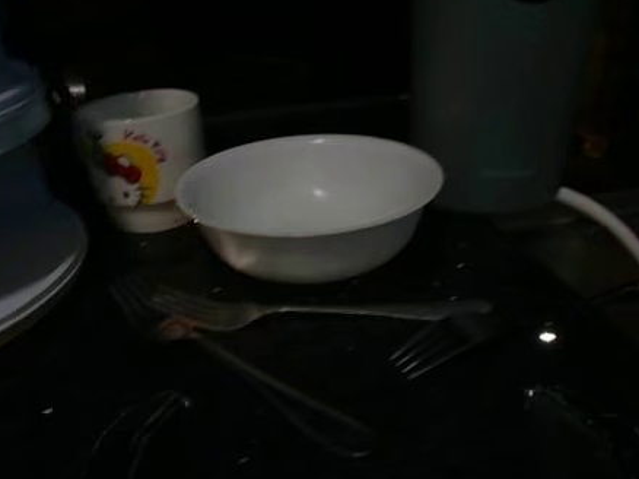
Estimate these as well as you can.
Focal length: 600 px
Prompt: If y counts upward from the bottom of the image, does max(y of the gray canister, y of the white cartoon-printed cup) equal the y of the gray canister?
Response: yes

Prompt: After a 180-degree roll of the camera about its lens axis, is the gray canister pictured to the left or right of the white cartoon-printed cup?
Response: left

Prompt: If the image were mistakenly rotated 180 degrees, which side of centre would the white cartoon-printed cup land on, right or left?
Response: right

